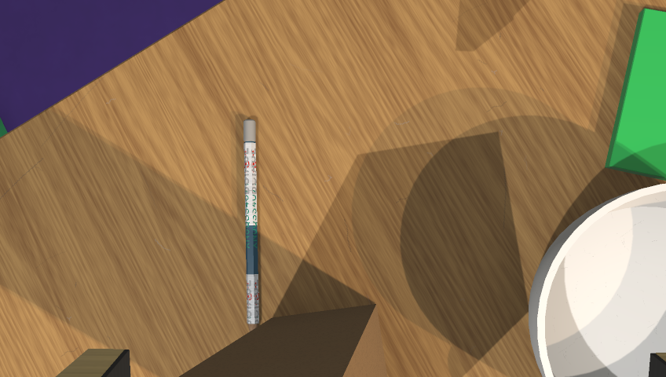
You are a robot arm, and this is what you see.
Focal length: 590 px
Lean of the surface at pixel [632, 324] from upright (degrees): 90°
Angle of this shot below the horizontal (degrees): 81°
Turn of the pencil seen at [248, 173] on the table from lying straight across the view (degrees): 88°
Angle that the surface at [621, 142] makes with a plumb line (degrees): 90°
